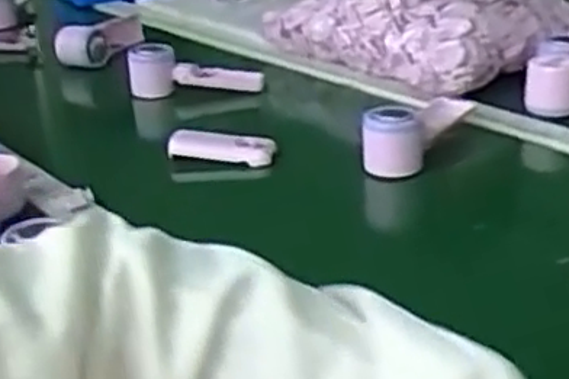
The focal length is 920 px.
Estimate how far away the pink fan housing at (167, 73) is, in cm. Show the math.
Edges: (128, 82), (262, 73)
Physical size: about 16.7 cm
Apparent size = sqrt((262 - 128)^2 + (82 - 73)^2) = 134 px
Depth = focal length * physical size / apparent size = 920 * 16.7 / 134 = 114.7 cm
